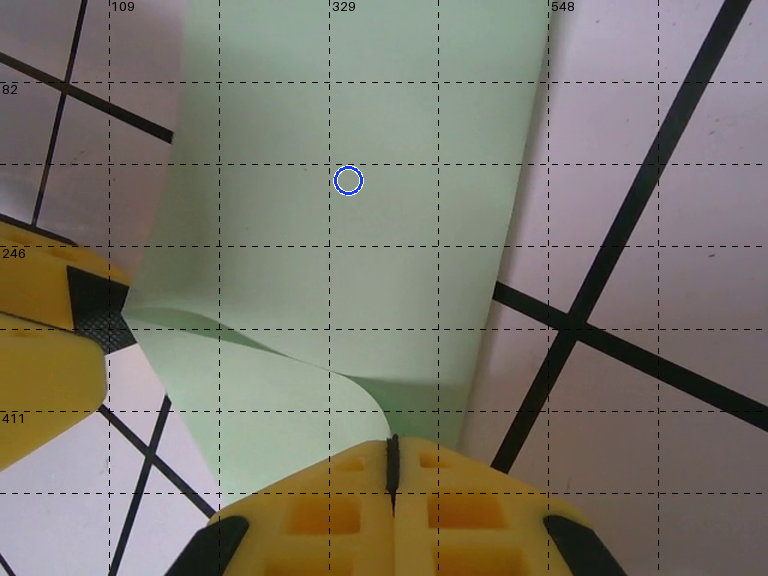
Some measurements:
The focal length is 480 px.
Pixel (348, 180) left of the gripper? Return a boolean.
true
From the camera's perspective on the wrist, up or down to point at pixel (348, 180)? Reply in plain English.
Up, as the camera sees it.
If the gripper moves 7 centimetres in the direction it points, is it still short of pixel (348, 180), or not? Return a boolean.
false
